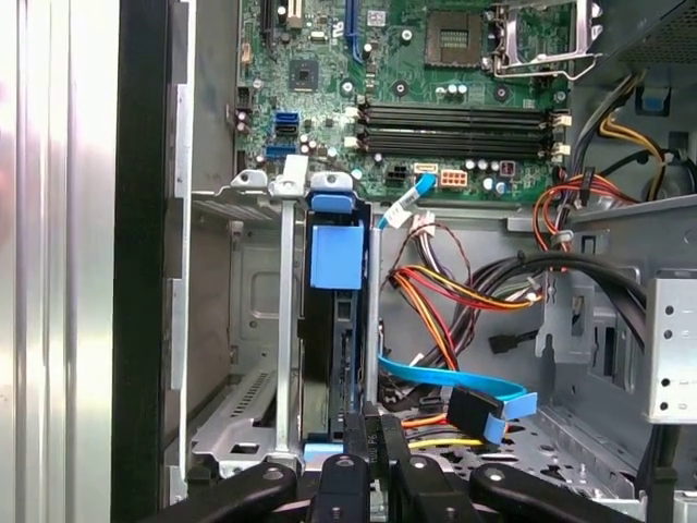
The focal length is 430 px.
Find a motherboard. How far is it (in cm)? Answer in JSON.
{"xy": [381, 89], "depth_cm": 31.9}
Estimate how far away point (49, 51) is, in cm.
33.2
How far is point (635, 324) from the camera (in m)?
0.218
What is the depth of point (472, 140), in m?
0.316
